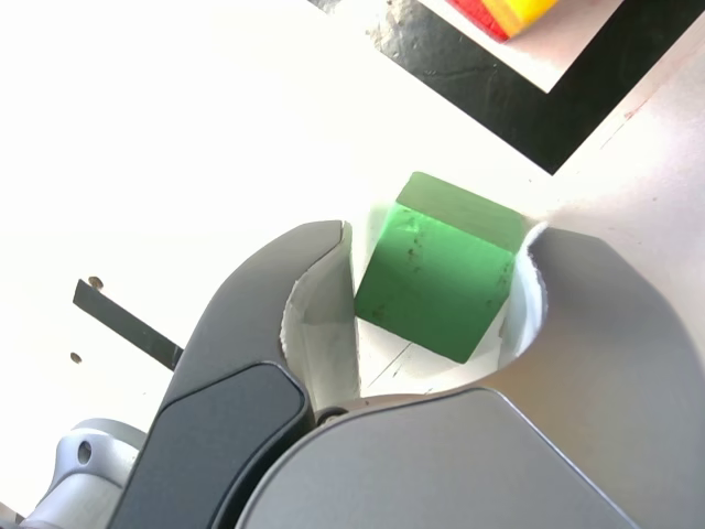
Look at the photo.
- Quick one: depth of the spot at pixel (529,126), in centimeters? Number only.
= 13.5
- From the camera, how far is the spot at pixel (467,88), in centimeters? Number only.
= 13.5
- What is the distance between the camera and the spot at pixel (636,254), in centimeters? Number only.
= 14.2
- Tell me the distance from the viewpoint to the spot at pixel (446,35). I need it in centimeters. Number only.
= 13.1
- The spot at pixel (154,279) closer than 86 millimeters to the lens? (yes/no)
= no
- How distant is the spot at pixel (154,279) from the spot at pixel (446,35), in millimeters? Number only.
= 166
